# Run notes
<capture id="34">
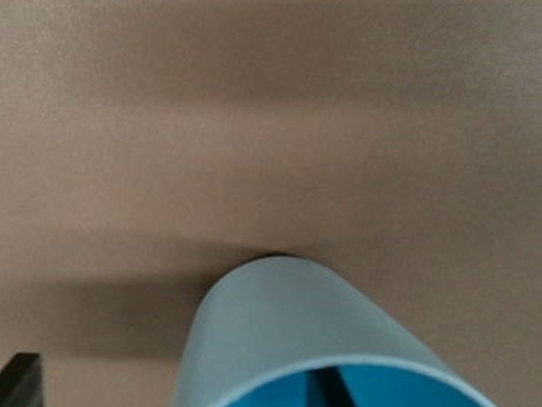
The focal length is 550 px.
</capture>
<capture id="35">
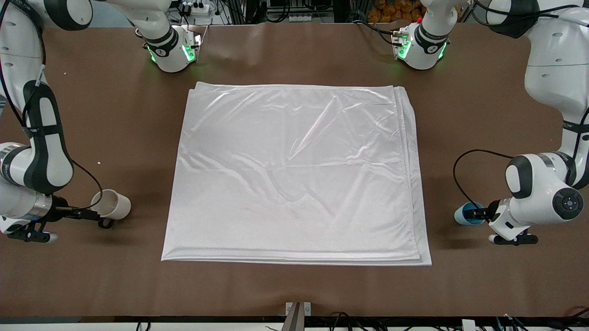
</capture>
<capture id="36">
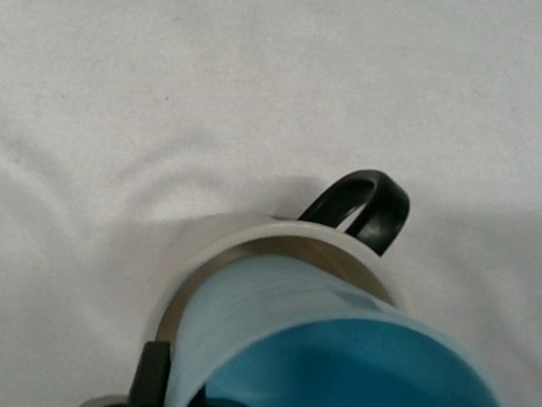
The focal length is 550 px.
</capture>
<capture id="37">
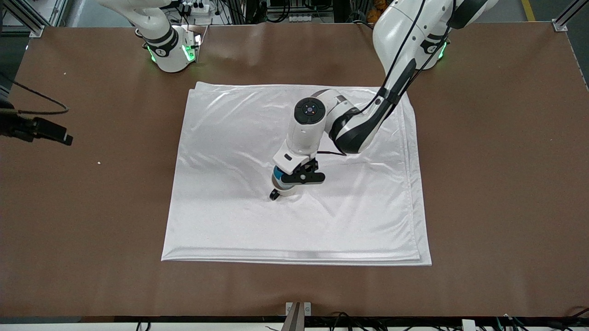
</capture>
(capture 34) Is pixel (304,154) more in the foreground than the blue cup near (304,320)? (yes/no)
no
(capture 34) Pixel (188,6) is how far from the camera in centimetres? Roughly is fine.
16 centimeters
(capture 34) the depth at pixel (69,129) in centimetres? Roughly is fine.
16 centimeters
